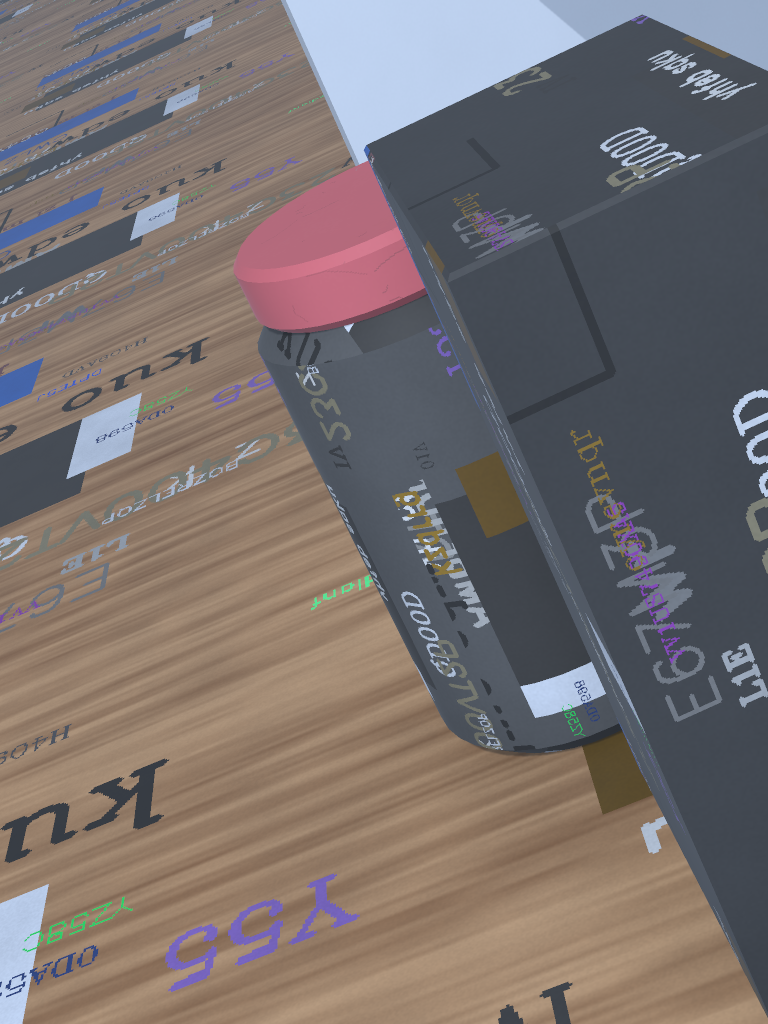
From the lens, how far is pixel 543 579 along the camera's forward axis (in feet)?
1.18

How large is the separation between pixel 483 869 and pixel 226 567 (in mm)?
209

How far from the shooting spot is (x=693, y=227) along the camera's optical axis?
0.23 m

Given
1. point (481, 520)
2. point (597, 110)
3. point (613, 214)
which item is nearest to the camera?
point (613, 214)

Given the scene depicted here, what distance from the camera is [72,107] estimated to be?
5.086ft

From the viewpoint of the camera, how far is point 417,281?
1.097 feet

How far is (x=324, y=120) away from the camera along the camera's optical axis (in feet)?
3.48

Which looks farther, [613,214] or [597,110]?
[597,110]

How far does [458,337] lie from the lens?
272 mm

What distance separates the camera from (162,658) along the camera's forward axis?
20.22 inches

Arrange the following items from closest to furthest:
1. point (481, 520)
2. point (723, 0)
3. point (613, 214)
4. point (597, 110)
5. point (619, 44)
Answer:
point (613, 214)
point (597, 110)
point (619, 44)
point (481, 520)
point (723, 0)

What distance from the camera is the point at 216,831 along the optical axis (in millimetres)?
419

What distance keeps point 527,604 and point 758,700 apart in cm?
10.8

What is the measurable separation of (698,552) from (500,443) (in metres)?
0.06

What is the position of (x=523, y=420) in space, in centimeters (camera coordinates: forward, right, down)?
(23.5, 1.9, -1.3)

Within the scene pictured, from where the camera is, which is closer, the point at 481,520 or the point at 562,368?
the point at 562,368

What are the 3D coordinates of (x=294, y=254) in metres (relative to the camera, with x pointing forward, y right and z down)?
(0.345, -0.018, -0.052)

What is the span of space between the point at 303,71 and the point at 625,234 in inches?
41.19

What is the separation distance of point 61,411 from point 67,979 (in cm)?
41.4

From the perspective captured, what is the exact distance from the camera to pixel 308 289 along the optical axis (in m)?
0.34

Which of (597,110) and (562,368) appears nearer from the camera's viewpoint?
(562,368)

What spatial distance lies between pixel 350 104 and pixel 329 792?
9.47 inches

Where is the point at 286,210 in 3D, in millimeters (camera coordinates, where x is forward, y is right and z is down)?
(378, -22, -67)
